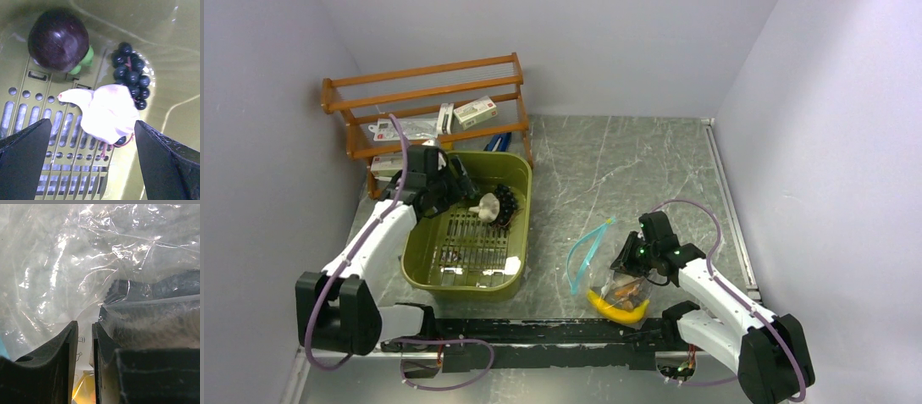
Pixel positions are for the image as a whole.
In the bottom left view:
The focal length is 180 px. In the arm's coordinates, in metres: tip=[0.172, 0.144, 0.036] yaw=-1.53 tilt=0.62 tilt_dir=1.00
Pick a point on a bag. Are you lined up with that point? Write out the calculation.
Bag: at (78, 266)
Spot straight below the gripper: (95, 315)
Offset right in the picture ≈ -0.023 m
Offset up in the picture ≈ 0.038 m
Picture right, in the arm's axes = (cos(yaw), sin(yaw)) = (cos(-1.53), sin(-1.53)) = (0.041, -0.999)
Picture up, in the arm's axes = (-sin(yaw), cos(yaw)) = (0.999, 0.041)
Move = offset right × picture right + offset up × picture up = -0.023 × (0.041, -0.999) + 0.038 × (0.999, 0.041) = (0.037, 0.025) m
New position = tip + move = (0.172, 0.144) + (0.037, 0.025) = (0.209, 0.169) m
Length of the move = √(0.037² + 0.025²) = 0.045 m
Lined up (within 0.02 m)? 0.045 ≥ 0.02, so no
